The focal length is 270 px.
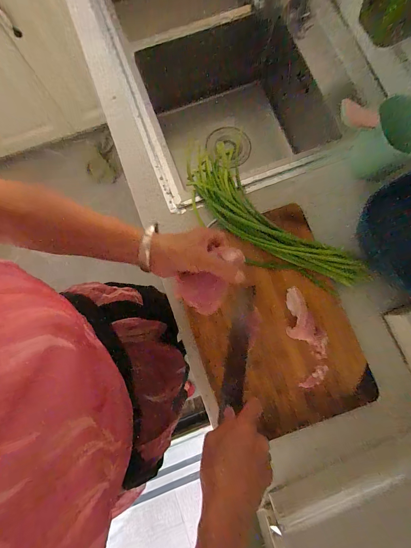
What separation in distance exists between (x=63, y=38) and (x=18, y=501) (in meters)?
1.27

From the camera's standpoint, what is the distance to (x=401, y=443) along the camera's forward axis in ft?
1.24

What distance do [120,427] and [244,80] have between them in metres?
0.77

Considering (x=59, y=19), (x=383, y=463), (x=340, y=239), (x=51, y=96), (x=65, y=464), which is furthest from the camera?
(x=51, y=96)

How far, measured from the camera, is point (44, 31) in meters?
0.89

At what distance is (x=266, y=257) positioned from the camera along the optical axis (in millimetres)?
437

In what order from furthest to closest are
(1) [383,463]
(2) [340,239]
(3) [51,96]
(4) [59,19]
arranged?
(3) [51,96] > (4) [59,19] > (2) [340,239] > (1) [383,463]

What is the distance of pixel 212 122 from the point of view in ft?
2.39

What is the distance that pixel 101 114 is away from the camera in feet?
3.92

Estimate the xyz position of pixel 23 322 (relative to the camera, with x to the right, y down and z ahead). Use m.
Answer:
(-0.115, 0.030, 0.169)

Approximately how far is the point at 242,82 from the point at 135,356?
0.69m

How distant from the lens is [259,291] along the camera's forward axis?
438mm

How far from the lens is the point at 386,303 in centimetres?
43.9

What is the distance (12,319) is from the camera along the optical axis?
6.50 inches

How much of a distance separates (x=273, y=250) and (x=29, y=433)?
0.37 metres

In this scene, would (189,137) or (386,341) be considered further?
(189,137)

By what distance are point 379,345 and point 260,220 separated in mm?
278

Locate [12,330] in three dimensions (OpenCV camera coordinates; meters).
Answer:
(-0.116, 0.034, 0.161)

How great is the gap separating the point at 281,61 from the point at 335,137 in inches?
11.14

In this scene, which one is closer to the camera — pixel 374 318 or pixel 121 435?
pixel 121 435

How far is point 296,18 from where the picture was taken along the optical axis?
0.56 meters

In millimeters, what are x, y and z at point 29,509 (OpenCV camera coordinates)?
(-88, 117, 133)
